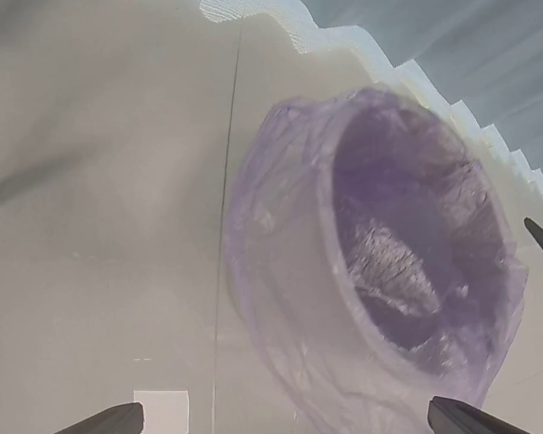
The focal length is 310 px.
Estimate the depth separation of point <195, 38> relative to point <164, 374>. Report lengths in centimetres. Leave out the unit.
16.8
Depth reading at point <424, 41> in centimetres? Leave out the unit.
59.1
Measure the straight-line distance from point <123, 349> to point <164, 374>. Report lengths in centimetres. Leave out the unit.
5.3
